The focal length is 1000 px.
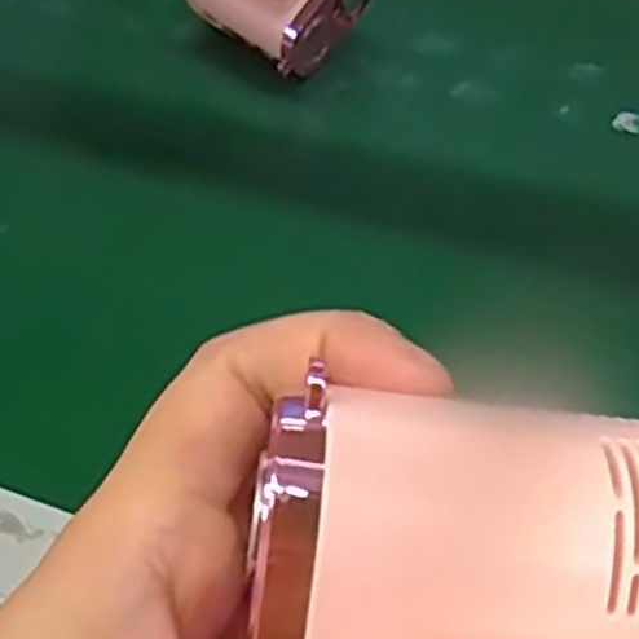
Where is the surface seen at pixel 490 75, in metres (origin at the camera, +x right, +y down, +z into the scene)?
(0.089, -0.127, 0.528)

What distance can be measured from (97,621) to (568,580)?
60 mm

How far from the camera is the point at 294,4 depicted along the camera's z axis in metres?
0.51

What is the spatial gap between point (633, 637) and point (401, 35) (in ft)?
1.53

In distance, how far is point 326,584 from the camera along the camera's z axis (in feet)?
0.39

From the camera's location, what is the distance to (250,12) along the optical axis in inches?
20.44

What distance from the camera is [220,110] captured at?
526 millimetres

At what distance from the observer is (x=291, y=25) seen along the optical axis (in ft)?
1.69

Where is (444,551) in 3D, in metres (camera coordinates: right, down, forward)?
(0.015, 0.028, 0.121)

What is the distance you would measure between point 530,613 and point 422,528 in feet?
0.06

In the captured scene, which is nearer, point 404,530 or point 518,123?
point 404,530

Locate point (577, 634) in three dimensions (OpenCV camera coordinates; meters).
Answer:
(0.031, 0.038, 0.120)

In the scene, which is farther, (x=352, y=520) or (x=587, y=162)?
(x=587, y=162)

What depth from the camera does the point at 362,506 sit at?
0.394 ft

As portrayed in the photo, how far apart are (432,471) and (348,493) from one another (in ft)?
0.04

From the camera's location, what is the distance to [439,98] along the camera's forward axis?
521mm

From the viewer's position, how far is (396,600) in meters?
0.12

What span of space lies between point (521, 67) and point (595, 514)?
44.3cm

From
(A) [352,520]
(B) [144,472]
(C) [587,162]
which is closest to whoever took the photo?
(A) [352,520]

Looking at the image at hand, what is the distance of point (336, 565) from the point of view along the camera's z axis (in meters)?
0.12

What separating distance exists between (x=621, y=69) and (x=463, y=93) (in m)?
0.08

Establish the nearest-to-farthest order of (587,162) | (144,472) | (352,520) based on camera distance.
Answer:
1. (352,520)
2. (144,472)
3. (587,162)
